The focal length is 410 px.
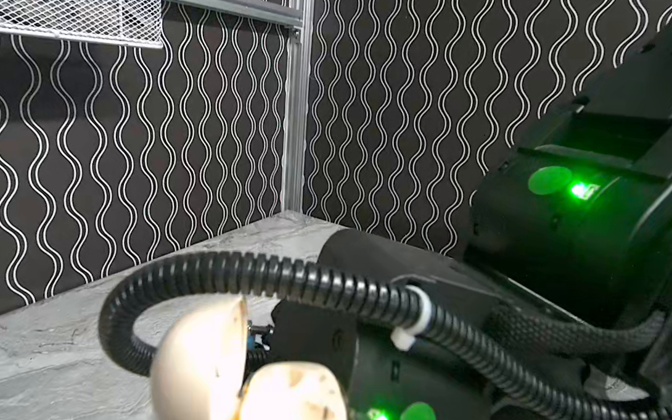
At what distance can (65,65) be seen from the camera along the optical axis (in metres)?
0.523

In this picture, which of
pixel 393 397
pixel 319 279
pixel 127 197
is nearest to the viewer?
pixel 319 279

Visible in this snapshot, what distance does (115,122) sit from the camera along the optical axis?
1.956ft

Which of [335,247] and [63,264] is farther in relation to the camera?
[63,264]

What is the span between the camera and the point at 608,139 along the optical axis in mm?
171

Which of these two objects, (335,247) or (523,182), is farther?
(523,182)

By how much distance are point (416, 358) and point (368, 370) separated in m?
0.015

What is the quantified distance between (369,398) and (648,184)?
0.113 metres

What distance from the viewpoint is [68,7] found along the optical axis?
0.386 meters

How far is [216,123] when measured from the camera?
76.9cm

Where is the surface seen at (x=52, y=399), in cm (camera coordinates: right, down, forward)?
(-26.5, 16.5, 36.4)

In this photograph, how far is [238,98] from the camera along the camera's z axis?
810mm

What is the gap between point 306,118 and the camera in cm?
95.6

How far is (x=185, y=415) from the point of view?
7.3cm

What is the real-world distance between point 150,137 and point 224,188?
195 millimetres

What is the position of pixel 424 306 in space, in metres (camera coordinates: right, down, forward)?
(0.021, 0.022, 0.102)

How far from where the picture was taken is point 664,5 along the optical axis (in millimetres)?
600

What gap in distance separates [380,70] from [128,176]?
51.3 centimetres

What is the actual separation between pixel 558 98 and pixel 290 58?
528 mm

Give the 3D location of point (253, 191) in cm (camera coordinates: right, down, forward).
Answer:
(-18.5, -3.9, 89.4)

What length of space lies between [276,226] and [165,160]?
267mm

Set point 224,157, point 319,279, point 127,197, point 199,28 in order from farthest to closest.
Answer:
point 224,157
point 199,28
point 127,197
point 319,279

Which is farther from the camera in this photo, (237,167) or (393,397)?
(237,167)
